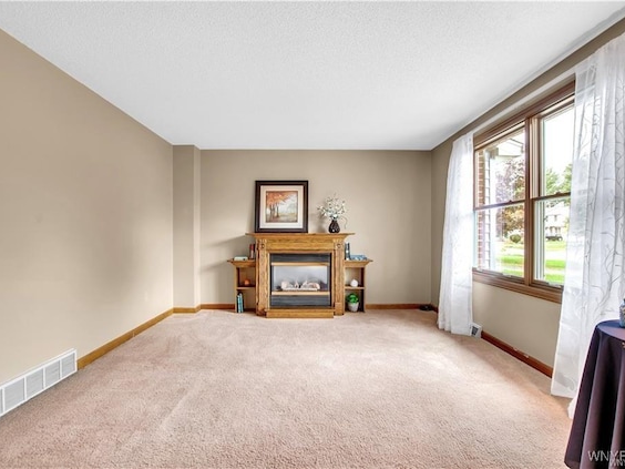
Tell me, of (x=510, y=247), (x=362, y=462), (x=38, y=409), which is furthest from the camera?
(x=510, y=247)

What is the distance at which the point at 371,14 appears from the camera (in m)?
1.89

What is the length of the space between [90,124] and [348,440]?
333cm

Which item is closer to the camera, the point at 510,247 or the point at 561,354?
the point at 561,354

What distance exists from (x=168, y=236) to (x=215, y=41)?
3.12 m

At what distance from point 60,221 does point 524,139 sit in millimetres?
4202

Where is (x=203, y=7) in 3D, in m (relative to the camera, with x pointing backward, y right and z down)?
(-1.78, -0.65, -1.35)

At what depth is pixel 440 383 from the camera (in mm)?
2485

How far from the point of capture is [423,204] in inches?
199

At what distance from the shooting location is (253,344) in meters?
3.31

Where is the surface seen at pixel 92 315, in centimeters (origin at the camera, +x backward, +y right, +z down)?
(-277, -208, 76)

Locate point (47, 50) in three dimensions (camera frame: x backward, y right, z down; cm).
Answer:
(-215, -196, -135)

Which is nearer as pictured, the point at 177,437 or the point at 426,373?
the point at 177,437

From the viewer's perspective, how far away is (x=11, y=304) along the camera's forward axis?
1976 mm

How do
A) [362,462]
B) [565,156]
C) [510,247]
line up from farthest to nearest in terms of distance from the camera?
1. [510,247]
2. [565,156]
3. [362,462]

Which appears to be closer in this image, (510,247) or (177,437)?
(177,437)

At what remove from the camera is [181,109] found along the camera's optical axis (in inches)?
127

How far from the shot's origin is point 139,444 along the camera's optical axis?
1.67 metres

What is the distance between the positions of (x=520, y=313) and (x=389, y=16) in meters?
2.81

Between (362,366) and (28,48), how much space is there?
11.9 ft

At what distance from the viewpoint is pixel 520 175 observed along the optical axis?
316 cm

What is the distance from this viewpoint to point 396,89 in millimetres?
2850

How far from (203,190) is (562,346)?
15.2ft
